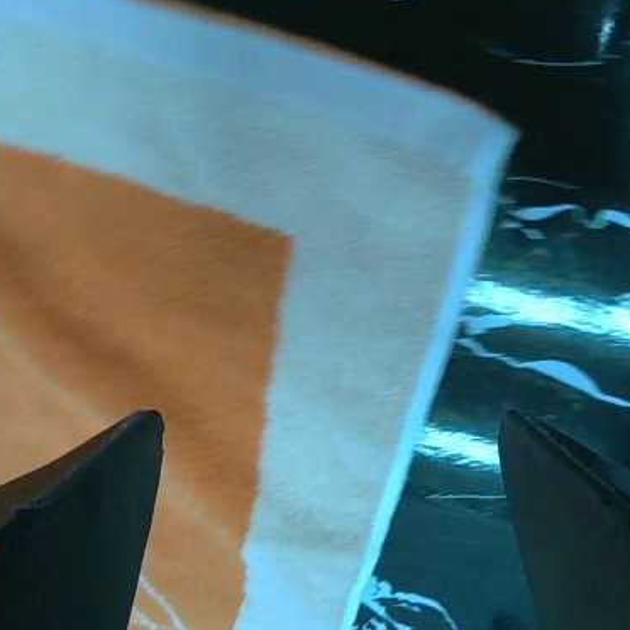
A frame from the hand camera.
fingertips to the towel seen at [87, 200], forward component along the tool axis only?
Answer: 8.1 centimetres
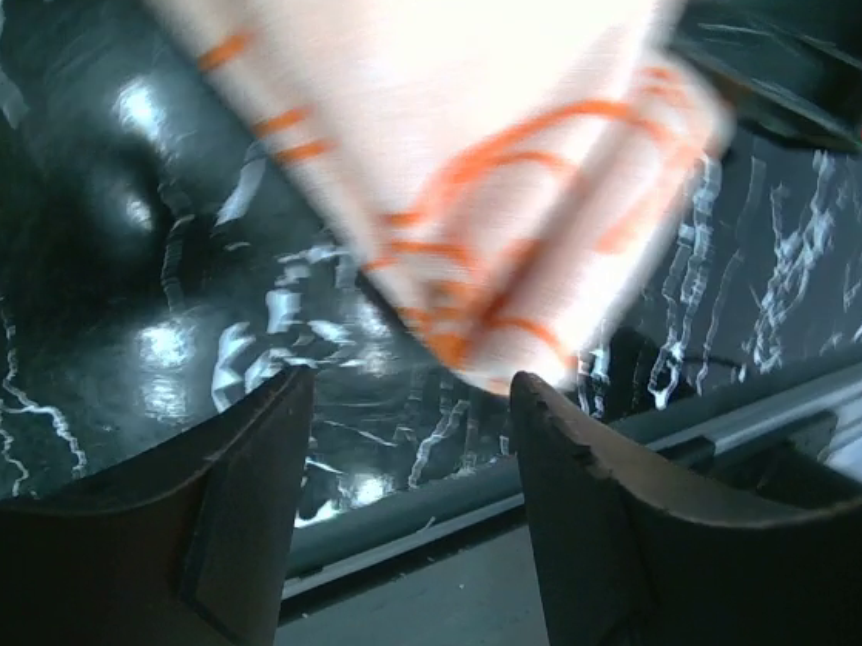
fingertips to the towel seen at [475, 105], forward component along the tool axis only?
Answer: 8.6 centimetres
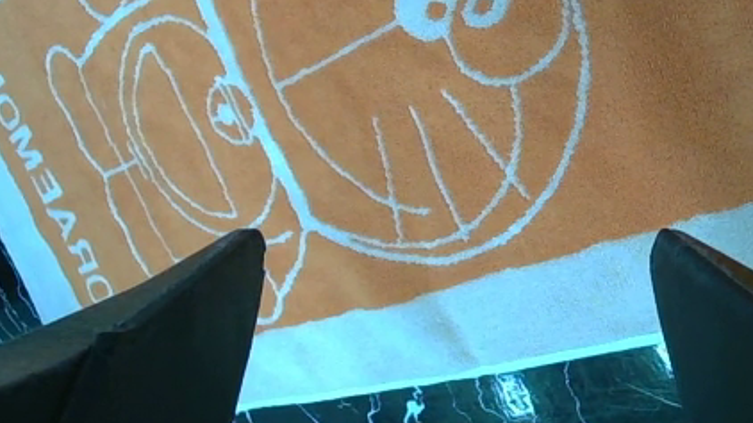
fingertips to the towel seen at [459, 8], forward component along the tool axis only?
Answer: 15.9 centimetres
